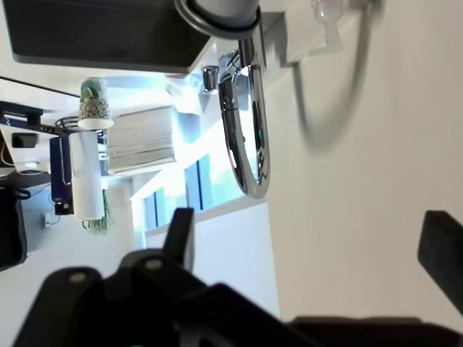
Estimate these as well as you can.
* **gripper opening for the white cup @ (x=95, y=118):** 6.7 cm
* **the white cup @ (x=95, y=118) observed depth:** 101.9 cm
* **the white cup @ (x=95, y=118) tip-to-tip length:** 12.6 cm
